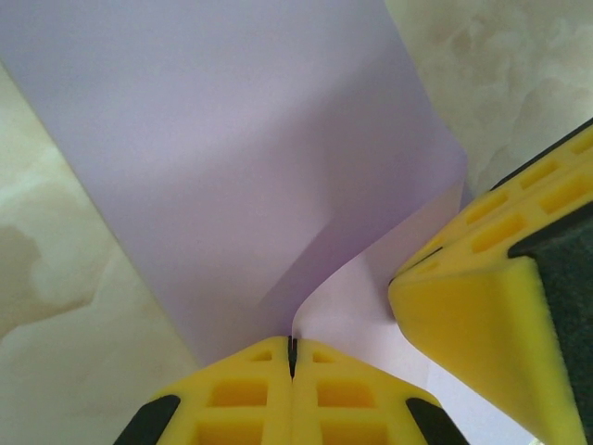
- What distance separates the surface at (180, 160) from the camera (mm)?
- 91 mm
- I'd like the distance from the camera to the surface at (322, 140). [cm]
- 10.3 cm
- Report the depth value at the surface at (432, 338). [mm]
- 78 mm
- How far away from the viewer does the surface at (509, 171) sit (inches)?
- 4.9 in
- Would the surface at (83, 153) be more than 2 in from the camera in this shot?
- yes
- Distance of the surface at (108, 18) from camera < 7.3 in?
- yes
